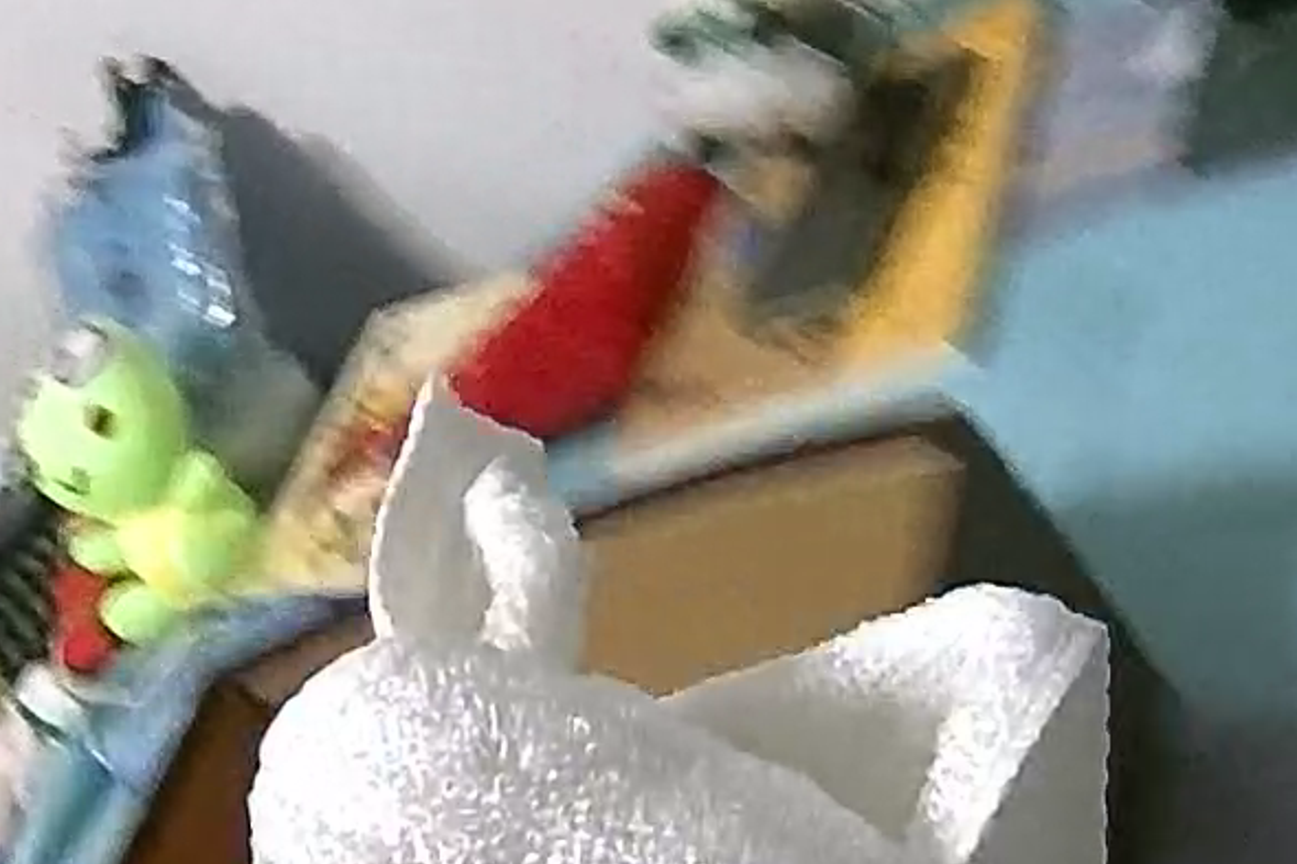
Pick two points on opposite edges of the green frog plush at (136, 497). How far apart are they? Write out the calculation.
Real size ≈ 15.9 cm
Opposite edges: (54, 361), (201, 604)
Apparent size = √((201 - 54)² + (604 - 361)²) = 284 px
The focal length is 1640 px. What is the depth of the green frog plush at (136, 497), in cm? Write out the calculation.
Distance from the camera = focal length × real size / apparent size = 1640 × 15.9 / 284 = 91.8 cm
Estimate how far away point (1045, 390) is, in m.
0.536
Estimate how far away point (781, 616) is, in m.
0.451
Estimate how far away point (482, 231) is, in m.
0.982
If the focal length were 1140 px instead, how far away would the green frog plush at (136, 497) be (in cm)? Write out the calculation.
Distance from the camera = focal length × real size / apparent size = 1140 × 15.9 / 284 = 63.8 cm
